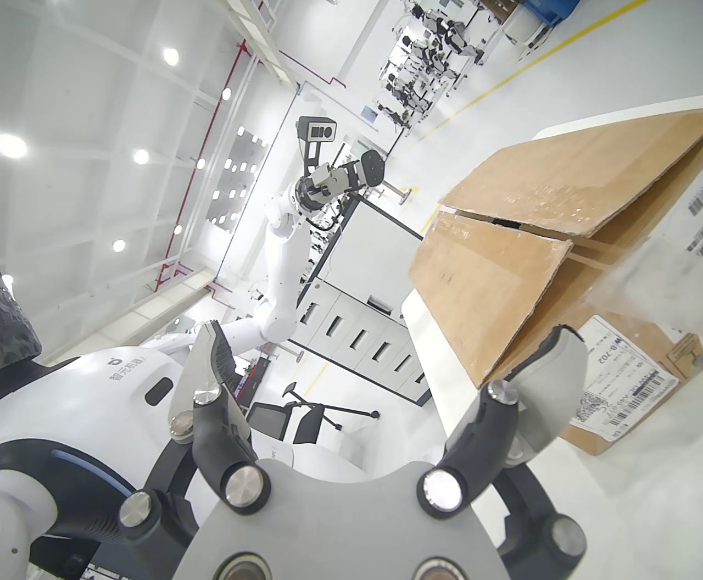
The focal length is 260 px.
Q: What's the depth to point (481, 105)?
(A) 87 centimetres (B) 594 centimetres (C) 166 centimetres (D) 314 centimetres
A: (D) 314 centimetres
Q: Depth to point (481, 128), please.
(A) 118 centimetres (B) 279 centimetres (C) 182 centimetres
A: (B) 279 centimetres
Q: Along the viewing direction, how far away is point (340, 17)?
(A) 202 centimetres (B) 426 centimetres
A: (B) 426 centimetres
Q: Along the viewing direction, how far away is point (88, 159)?
(A) 307 centimetres (B) 208 centimetres
A: (A) 307 centimetres
Q: What is the distance between the camera and point (431, 166)?
(A) 91 centimetres (B) 184 centimetres (C) 372 centimetres
A: (C) 372 centimetres
Q: is point (91, 165) more distant from the lens than point (353, 425)
(A) No (B) Yes
A: (B) Yes
Q: How far off is point (481, 128) from point (431, 166)?
(A) 96 centimetres (B) 47 centimetres
A: (A) 96 centimetres
